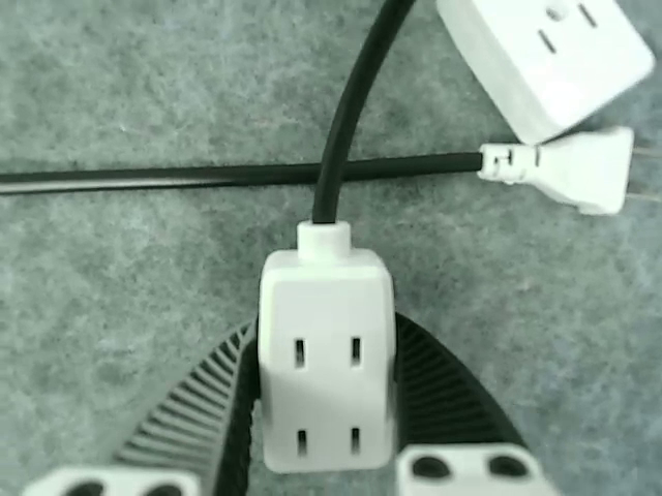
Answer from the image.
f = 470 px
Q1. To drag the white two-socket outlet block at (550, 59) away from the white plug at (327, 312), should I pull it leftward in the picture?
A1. no

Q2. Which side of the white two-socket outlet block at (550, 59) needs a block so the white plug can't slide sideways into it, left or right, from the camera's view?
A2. left

